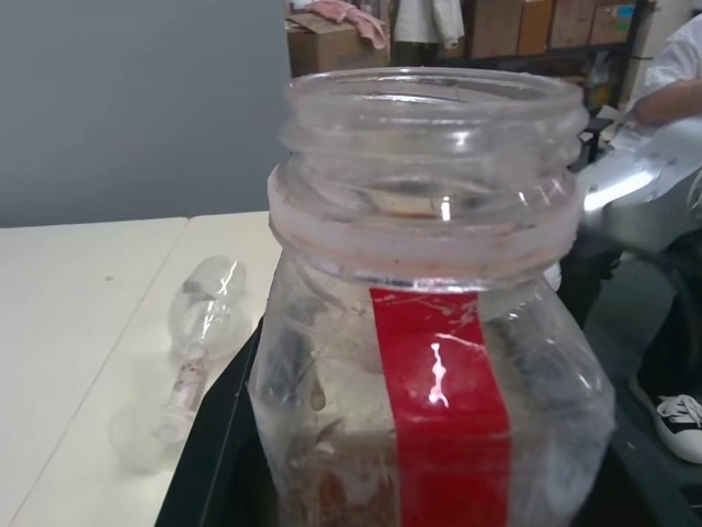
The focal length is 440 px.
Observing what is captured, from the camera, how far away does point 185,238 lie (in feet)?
1.783

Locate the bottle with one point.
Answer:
(428, 331)

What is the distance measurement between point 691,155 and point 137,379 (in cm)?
41.0

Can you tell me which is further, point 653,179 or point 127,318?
point 127,318

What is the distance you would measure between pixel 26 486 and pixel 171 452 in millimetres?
91

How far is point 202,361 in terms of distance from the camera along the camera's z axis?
318 millimetres

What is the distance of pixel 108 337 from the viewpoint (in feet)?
1.300

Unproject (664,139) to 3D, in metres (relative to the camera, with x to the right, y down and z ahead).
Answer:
(0.182, -0.073, 0.247)

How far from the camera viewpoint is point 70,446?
0.989 ft

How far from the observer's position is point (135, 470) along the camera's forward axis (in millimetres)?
284

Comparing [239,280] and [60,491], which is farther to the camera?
[239,280]

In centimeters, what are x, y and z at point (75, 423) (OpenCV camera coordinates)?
(-20.5, 11.8, 31.8)

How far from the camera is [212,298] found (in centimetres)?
35.1

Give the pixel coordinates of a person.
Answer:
[669, 89]

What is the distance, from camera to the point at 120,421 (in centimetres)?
31.3

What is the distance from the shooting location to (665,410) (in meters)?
0.946

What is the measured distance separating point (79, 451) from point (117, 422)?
0.095 feet

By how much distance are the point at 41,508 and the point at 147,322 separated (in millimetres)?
175
